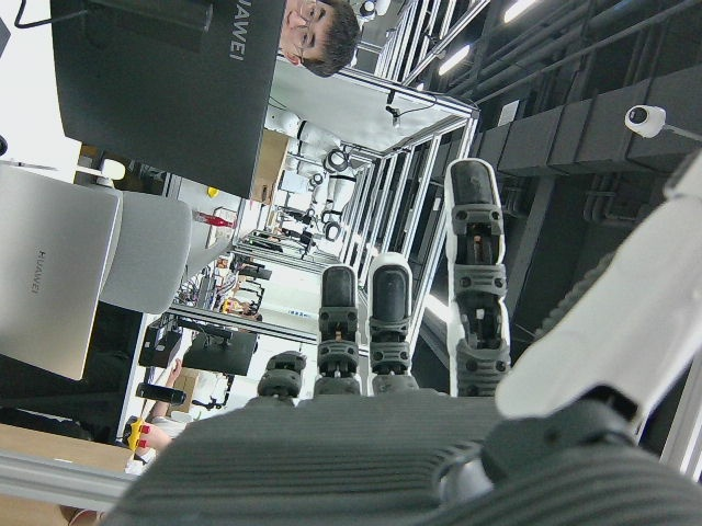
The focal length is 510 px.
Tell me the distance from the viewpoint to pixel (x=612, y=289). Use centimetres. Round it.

10 cm

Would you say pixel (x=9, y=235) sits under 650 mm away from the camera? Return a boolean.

false

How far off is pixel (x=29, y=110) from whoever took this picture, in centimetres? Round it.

88 cm

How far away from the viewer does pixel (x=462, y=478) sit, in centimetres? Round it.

11 cm

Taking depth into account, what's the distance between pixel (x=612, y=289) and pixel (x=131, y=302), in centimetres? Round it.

200 cm

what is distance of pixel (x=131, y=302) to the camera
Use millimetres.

1894 mm

